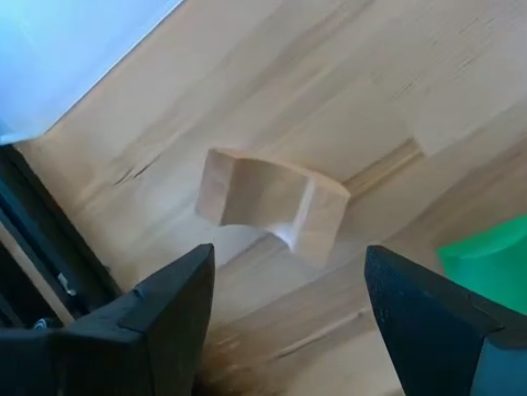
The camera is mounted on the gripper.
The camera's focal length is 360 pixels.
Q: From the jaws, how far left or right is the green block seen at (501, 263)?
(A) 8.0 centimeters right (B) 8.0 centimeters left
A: A
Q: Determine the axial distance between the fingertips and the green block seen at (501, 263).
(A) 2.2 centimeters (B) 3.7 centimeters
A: A
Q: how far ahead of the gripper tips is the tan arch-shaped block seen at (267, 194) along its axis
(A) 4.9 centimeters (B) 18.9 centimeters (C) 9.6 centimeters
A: A
